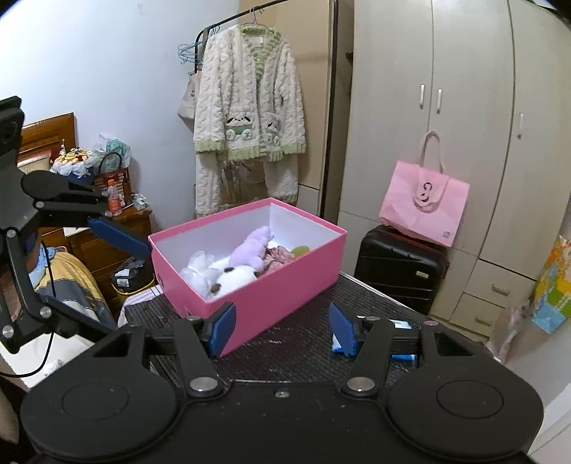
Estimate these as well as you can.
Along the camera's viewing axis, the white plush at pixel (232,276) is 394 mm out.
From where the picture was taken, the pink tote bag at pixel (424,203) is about 894 mm away.
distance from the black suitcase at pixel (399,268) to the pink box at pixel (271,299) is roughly 729 mm
